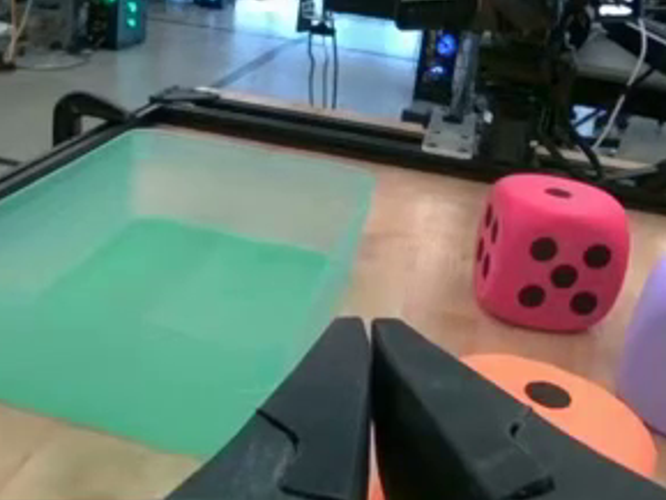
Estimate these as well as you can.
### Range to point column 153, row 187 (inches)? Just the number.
22.6

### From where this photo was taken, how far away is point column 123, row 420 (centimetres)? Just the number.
34.1

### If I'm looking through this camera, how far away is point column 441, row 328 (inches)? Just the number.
19.3

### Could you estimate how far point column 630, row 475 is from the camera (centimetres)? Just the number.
6.5

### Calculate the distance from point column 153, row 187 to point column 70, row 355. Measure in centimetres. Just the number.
26.6

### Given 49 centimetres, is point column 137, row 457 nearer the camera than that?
Yep.

